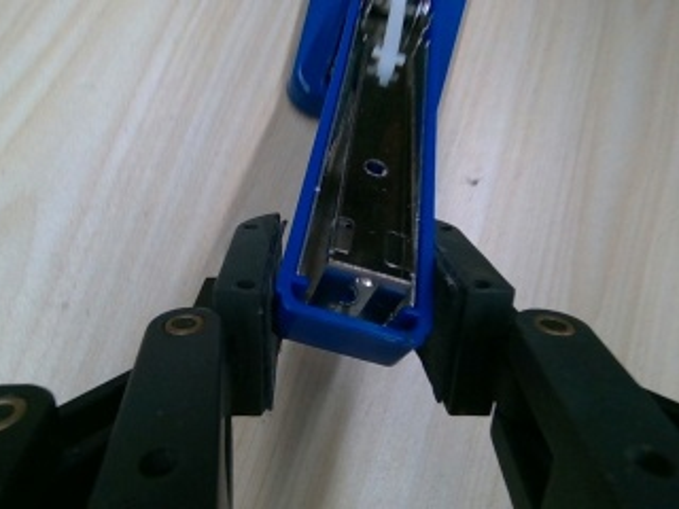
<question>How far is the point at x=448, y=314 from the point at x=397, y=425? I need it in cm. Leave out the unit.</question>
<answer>6</answer>
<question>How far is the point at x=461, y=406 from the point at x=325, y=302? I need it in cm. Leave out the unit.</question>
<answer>3</answer>
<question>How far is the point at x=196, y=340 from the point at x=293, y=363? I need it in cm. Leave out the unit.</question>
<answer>7</answer>
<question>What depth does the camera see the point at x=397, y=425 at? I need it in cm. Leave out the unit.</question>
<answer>13</answer>
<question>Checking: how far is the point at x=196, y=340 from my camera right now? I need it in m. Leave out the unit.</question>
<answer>0.07</answer>
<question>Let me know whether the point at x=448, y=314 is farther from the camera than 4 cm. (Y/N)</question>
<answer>Y.</answer>
